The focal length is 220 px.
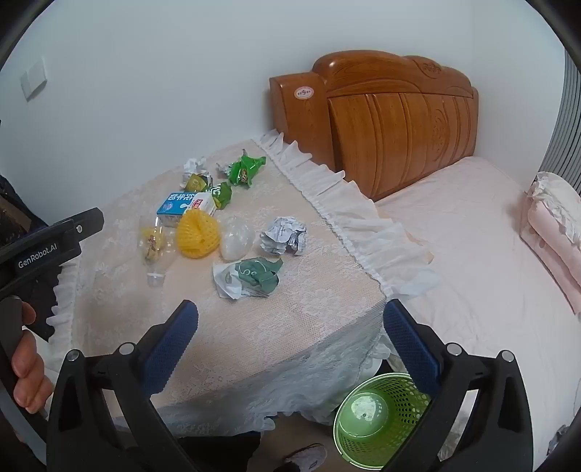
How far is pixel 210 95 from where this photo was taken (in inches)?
19.15

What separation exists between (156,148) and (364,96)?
2.119 feet

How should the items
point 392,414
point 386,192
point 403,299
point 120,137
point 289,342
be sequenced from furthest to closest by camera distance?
1. point 386,192
2. point 392,414
3. point 120,137
4. point 403,299
5. point 289,342

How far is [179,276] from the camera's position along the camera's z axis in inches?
12.96

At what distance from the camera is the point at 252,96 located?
545 mm

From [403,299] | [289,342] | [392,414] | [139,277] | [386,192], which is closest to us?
[289,342]

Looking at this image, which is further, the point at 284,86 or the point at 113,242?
the point at 284,86

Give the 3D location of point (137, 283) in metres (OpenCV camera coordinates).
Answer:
(-0.269, 0.079, 0.323)

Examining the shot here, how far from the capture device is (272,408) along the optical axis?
427 mm

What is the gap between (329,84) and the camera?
1.712 feet

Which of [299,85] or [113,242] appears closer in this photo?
[113,242]

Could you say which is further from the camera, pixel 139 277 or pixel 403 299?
pixel 139 277

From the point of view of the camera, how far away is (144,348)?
6.3cm

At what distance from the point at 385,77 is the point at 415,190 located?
20.59 inches

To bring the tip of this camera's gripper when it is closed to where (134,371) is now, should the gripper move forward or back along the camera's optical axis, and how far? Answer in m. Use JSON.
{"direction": "back", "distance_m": 0.077}

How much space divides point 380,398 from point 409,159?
91.3 centimetres

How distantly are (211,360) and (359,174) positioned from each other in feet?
2.207

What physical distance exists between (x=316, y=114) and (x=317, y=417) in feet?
3.140

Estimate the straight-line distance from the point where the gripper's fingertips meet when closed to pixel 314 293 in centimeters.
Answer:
16.8

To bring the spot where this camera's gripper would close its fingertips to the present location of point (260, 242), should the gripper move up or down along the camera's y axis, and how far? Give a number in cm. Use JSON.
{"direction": "up", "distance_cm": 3.1}

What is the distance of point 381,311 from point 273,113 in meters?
0.579

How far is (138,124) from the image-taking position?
43.4 cm

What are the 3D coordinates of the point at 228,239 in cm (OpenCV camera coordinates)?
(-9.1, 0.1, 32.2)

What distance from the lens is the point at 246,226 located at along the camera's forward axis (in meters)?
0.330

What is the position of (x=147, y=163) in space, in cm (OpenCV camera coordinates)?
(-40.5, -21.6, 51.8)

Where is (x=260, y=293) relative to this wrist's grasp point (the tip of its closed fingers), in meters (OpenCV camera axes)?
(-0.040, 0.035, 0.158)

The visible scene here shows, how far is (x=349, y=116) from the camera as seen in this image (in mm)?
583
